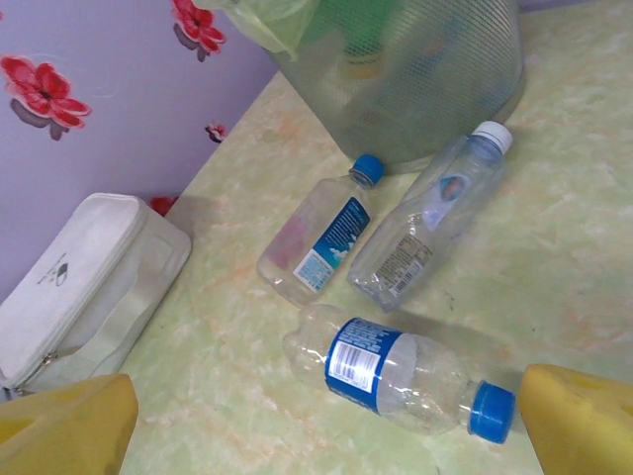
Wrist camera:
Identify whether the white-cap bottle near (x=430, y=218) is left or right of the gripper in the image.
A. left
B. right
B

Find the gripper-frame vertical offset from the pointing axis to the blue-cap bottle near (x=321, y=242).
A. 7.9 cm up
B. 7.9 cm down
B

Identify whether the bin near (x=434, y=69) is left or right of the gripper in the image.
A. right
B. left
A

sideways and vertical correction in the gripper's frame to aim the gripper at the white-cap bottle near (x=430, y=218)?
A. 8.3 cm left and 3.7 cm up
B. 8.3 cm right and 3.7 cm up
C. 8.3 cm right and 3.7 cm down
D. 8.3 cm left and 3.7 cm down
C

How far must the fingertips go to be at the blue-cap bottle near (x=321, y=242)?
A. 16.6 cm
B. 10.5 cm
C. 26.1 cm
C

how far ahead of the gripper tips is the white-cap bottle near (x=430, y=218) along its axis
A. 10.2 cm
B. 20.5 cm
B

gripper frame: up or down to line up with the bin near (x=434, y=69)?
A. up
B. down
A

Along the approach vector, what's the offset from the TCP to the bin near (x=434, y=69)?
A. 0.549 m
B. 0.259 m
B

